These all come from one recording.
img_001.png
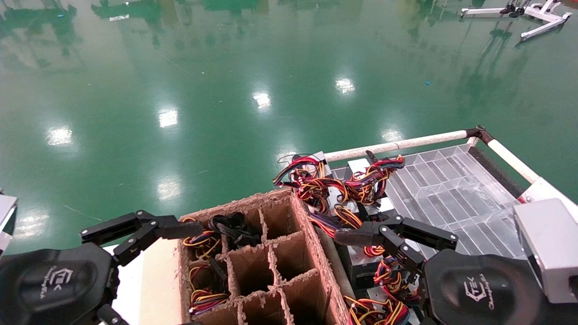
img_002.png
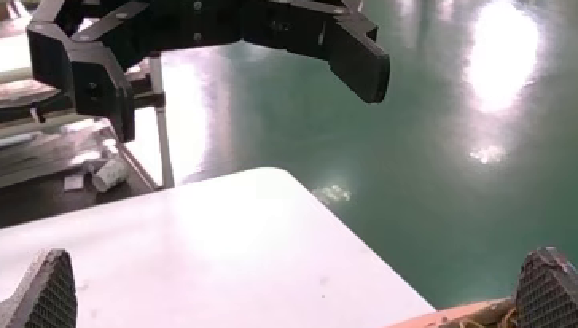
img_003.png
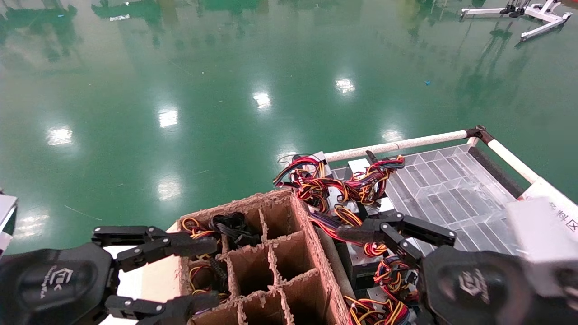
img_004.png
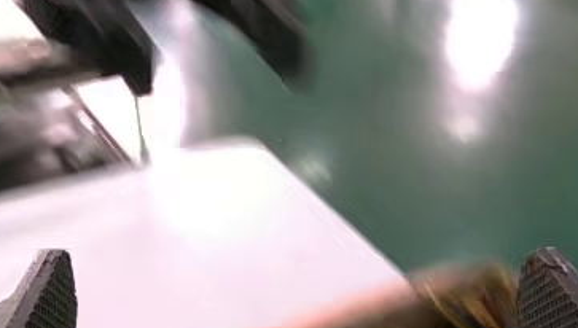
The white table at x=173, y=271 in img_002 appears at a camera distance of 100 cm.
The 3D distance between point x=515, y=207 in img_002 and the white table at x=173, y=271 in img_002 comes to 182 cm.
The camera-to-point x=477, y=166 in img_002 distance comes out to 279 cm.
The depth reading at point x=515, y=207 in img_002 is 254 cm.
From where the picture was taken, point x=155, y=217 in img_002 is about 114 cm away.
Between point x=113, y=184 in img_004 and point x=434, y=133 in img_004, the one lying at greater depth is point x=434, y=133 in img_004.
